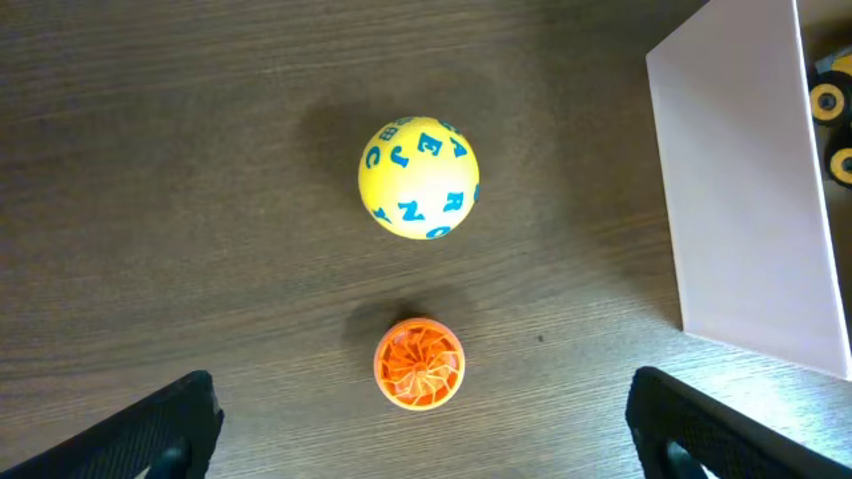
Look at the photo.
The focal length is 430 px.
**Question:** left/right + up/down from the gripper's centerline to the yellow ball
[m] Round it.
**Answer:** left: 0.00 m and up: 0.01 m

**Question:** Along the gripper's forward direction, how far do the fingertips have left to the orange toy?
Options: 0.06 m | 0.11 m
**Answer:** 0.11 m

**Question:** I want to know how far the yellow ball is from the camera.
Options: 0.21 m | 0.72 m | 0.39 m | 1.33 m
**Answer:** 0.21 m

